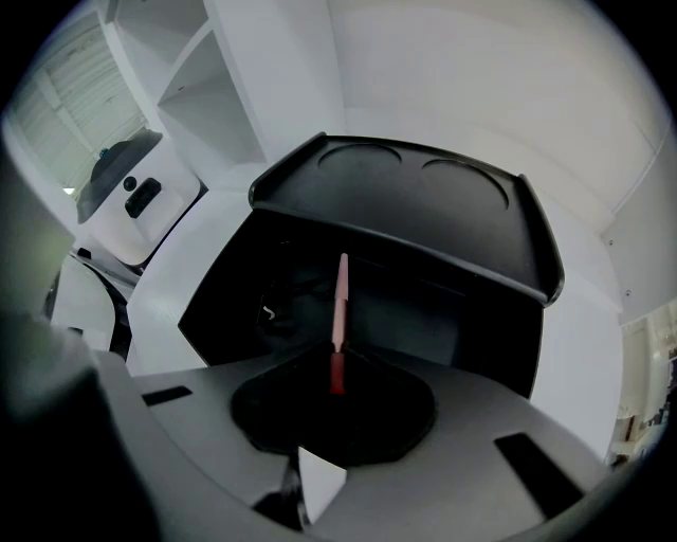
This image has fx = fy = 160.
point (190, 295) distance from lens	17 cm
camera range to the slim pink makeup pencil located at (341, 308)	12 cm
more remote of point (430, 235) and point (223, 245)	point (223, 245)
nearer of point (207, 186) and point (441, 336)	point (441, 336)
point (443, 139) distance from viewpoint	22 cm
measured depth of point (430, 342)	11 cm
